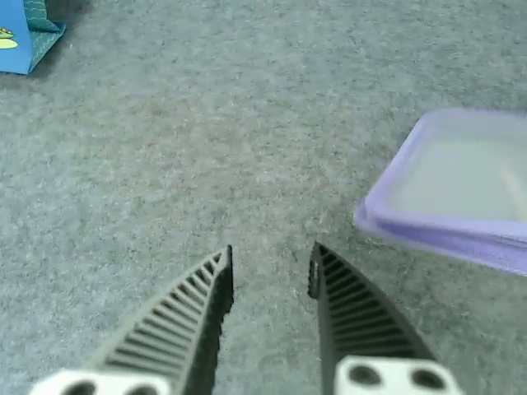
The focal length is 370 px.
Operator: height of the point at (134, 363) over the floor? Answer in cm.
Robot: Approx. 21.7 centimetres
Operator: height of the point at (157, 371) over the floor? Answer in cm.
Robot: Approx. 21.8 centimetres
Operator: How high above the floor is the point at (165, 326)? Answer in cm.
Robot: Approx. 20.8 centimetres
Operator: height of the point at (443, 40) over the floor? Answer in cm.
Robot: Approx. 0.0 centimetres
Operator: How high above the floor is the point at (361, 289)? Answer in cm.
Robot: Approx. 19.4 centimetres
